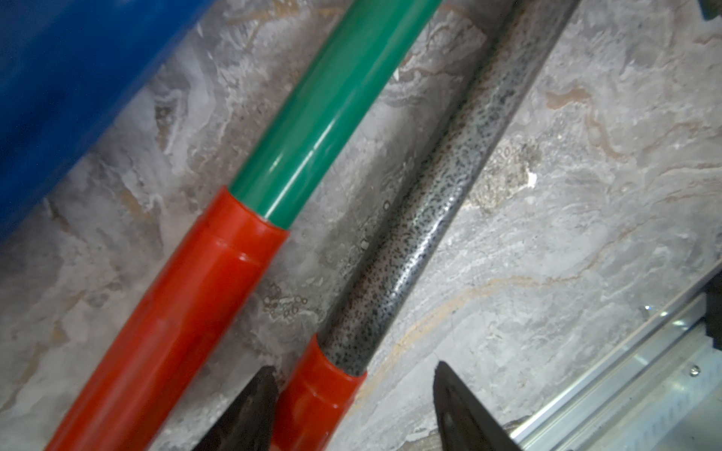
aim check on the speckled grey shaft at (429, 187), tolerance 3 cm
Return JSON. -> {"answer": false}
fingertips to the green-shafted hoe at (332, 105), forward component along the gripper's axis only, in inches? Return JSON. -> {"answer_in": 0.7}
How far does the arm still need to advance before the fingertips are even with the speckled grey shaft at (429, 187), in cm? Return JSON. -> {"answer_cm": 2.5}
